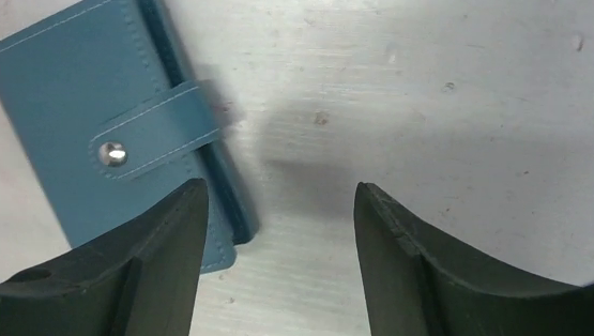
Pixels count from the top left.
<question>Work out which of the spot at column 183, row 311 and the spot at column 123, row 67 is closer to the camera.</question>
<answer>The spot at column 183, row 311.</answer>
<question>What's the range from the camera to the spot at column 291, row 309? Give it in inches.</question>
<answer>~7.6 inches.</answer>
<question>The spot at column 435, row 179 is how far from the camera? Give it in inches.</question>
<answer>~6.3 inches.</answer>
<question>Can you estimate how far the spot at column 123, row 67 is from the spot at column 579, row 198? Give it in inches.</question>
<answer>~6.1 inches.</answer>
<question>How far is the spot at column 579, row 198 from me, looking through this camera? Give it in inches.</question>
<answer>~5.9 inches.</answer>
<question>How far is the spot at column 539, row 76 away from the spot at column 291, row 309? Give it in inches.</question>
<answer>~4.9 inches.</answer>
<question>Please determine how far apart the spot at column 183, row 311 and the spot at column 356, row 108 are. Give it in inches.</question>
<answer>~3.3 inches.</answer>
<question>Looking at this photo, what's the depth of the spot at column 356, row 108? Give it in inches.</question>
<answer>~6.2 inches.</answer>
